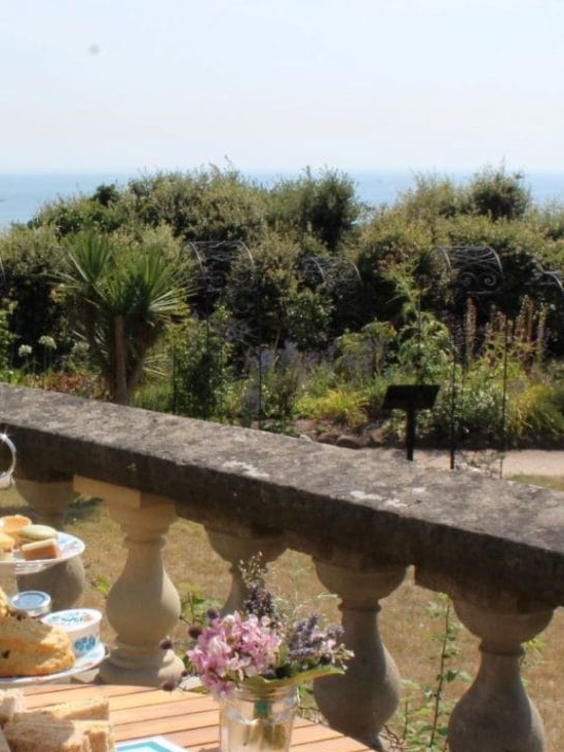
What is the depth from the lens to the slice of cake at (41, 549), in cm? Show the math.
Edges: (19, 552), (58, 548)
Actual size across the view ≈ 6.7 cm
Apparent size = sqrt((58 - 19)^2 + (552 - 548)^2) = 39 px
Focal length ≈ 1340 px
Depth = focal length * actual size / apparent size = 1340 * 6.7 / 39 = 230.2 cm
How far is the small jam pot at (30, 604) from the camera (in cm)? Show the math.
Edges: (9, 601), (52, 603)
Actual size across the view ≈ 7.6 cm
Apparent size = sqrt((52 - 9)^2 + (603 - 601)^2) = 43 px
Depth = focal length * actual size / apparent size = 1340 * 7.6 / 43 = 236.8 cm
